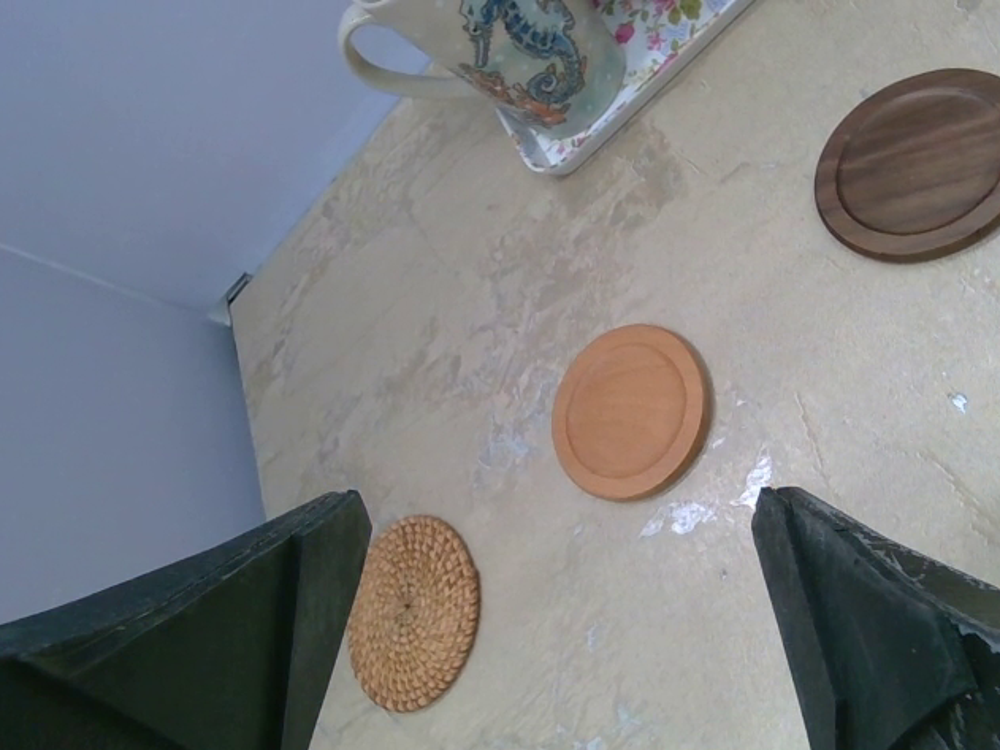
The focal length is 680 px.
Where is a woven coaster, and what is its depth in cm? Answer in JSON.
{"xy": [414, 609], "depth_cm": 38.7}
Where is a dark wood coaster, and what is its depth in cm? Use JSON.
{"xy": [932, 154], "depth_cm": 28.8}
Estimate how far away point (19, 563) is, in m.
0.398
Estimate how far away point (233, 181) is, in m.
0.594
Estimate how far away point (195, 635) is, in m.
0.085
